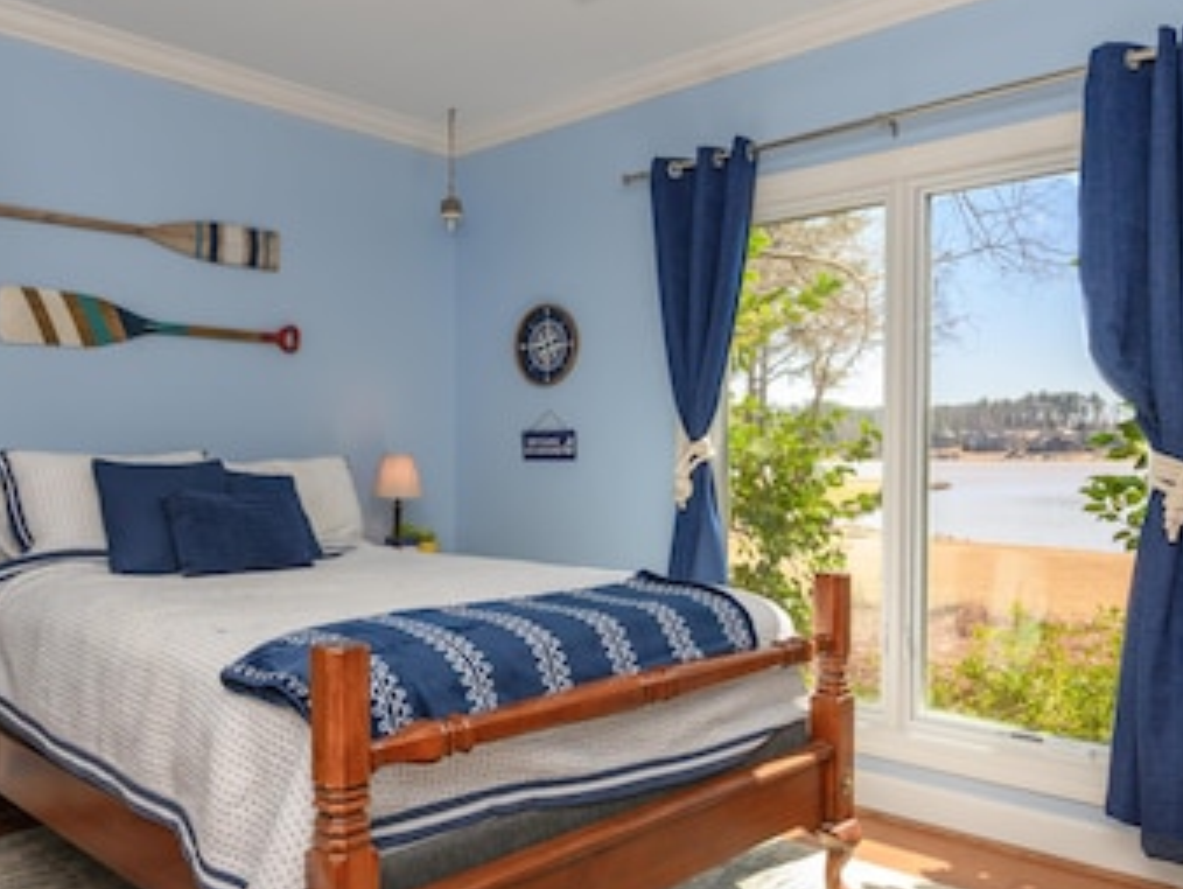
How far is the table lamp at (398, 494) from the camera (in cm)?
450.0
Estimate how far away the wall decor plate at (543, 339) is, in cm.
459.8
